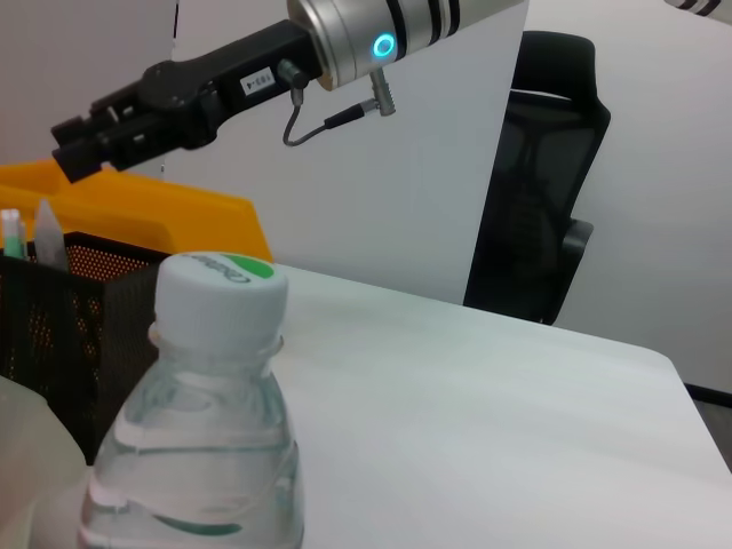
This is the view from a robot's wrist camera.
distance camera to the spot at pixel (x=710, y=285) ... 2.32 metres.
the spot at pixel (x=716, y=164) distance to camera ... 2.21 metres.
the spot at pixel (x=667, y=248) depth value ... 2.30 metres.
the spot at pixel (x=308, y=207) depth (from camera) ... 0.85 metres.
